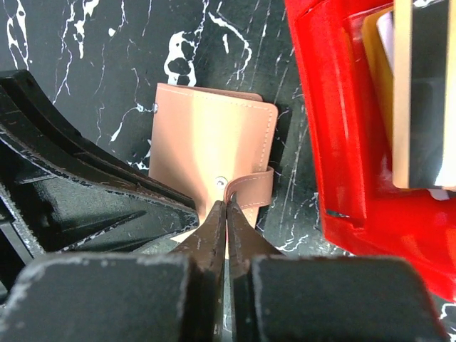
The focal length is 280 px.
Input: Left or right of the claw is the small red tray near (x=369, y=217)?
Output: Right for the small red tray near (x=369, y=217).
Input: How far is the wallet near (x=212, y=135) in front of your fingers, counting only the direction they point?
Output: It's 4.5 centimeters.
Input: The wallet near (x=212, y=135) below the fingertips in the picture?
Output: No.
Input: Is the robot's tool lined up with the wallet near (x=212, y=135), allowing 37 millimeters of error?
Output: Yes
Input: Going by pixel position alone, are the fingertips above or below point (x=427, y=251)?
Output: In the photo, the fingertips are above point (x=427, y=251).
